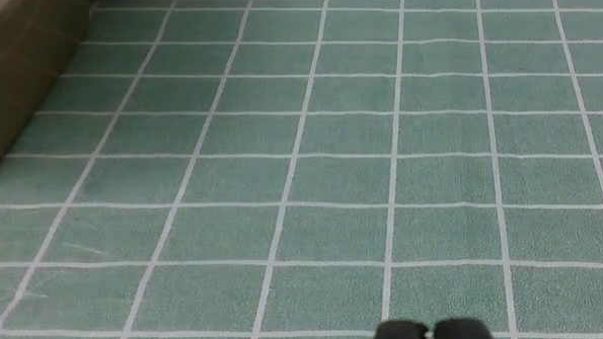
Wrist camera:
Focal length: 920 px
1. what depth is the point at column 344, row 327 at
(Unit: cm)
About 36.4 centimetres.
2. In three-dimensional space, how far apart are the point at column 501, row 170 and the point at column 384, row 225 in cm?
About 7.0 centimetres.
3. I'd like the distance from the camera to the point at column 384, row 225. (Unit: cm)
About 41.4 centimetres.
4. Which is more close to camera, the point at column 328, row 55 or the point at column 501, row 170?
The point at column 501, row 170.
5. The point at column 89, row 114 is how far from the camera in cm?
About 51.6 centimetres.
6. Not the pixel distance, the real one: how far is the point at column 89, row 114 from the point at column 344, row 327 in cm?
About 22.1 centimetres.
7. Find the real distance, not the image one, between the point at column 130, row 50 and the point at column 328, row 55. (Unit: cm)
About 12.3 centimetres.
